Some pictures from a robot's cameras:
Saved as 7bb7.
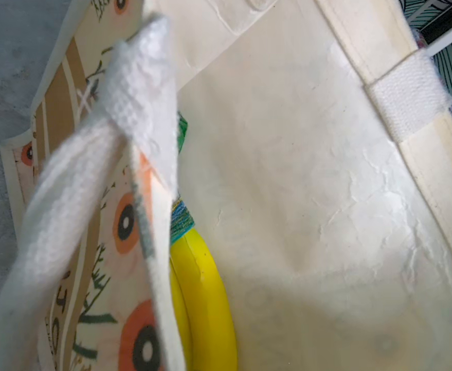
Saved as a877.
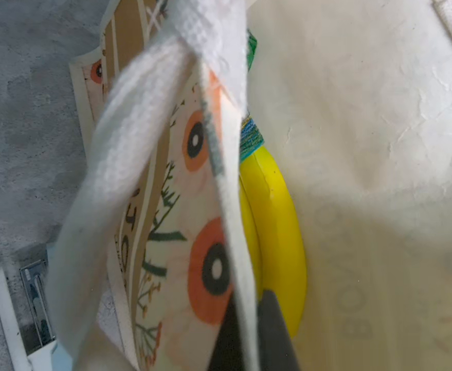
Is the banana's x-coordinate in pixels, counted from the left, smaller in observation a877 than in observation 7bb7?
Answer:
no
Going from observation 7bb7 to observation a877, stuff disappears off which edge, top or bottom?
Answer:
top
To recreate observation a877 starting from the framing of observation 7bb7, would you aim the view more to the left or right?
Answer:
left
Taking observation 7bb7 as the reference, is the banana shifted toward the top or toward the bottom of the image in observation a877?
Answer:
toward the top
